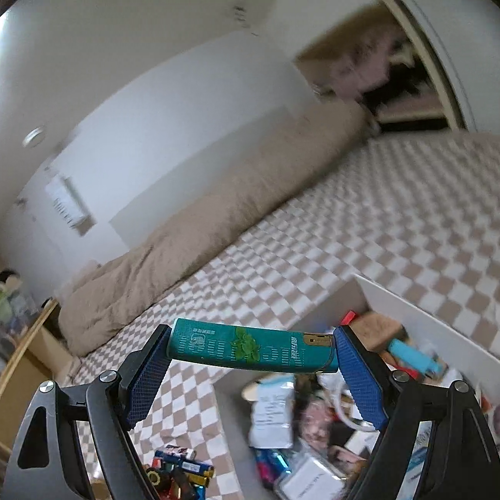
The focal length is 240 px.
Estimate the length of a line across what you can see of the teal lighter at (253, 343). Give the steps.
Real size: about 2.0 cm
Edge pixels: (250, 370), (255, 327)
Apparent size = sqrt((255 - 250)^2 + (370 - 327)^2) = 43 px
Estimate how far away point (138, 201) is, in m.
1.08
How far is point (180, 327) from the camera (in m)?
0.10
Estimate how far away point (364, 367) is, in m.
0.08
